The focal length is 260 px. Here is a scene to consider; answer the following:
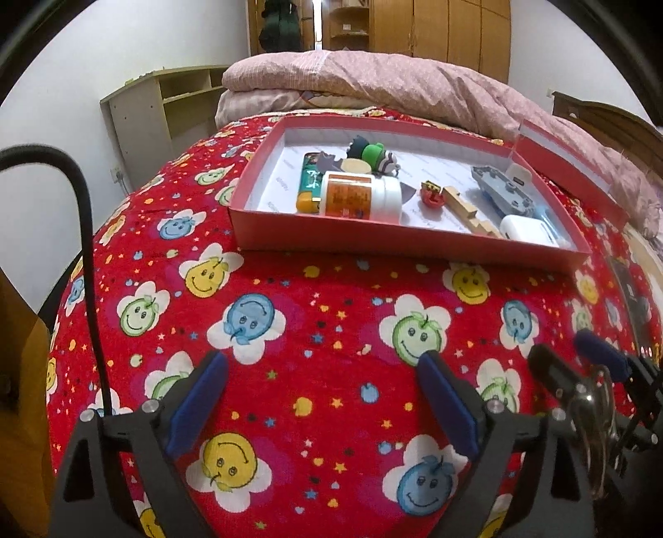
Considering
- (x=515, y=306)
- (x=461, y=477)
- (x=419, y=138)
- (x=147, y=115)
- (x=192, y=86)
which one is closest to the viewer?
(x=461, y=477)

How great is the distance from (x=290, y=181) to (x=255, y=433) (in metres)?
0.182

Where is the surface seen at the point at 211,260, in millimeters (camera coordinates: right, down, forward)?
(-68, -14, 149)

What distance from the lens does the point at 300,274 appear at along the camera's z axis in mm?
143

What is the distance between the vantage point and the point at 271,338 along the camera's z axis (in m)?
0.121

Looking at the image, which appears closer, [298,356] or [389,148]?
[298,356]

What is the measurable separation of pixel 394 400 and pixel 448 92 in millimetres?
782

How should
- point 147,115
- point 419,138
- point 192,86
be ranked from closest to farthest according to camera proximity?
point 419,138, point 147,115, point 192,86

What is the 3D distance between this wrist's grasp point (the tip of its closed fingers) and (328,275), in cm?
4.1

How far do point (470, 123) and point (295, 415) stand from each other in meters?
0.808

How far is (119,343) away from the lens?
112 mm

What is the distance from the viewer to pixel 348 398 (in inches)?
4.07

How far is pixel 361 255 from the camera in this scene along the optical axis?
0.151 m

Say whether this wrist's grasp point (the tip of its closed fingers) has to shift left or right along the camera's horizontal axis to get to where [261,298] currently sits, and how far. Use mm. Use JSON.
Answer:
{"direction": "left", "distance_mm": 32}

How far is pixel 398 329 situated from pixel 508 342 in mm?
70

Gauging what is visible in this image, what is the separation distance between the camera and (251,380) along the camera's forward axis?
10.9 centimetres

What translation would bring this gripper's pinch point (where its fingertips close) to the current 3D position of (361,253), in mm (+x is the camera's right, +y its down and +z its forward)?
(24, -52, 15)

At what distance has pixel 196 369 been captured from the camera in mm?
89

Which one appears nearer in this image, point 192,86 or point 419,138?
point 419,138

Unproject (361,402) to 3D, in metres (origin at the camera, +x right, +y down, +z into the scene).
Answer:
(0.018, 0.053, 0.102)

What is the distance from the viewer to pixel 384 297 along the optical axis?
134 millimetres

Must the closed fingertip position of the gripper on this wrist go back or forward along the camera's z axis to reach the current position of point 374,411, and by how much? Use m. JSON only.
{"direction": "back", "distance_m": 0.031}

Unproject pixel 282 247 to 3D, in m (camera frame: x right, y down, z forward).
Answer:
(-0.023, -0.021, 0.148)

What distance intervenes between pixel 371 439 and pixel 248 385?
0.196ft

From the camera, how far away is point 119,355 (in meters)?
0.108

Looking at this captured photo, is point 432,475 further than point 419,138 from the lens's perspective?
No

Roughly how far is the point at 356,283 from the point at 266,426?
0.087 meters
